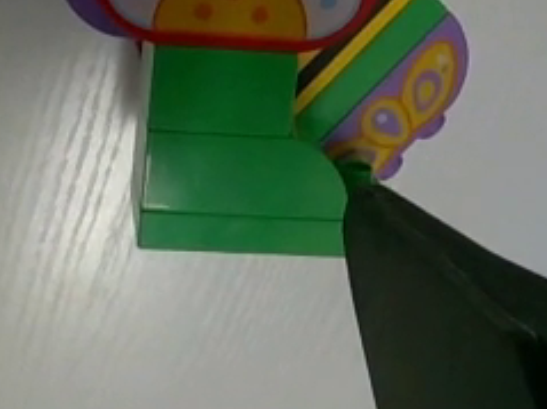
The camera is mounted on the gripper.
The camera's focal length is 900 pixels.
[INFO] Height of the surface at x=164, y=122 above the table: 58 mm
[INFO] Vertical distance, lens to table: 242 mm
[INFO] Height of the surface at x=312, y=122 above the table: 28 mm
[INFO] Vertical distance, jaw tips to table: 106 mm
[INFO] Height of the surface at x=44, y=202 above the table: 0 mm
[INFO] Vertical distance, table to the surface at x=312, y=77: 27 mm
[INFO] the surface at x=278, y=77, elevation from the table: 58 mm
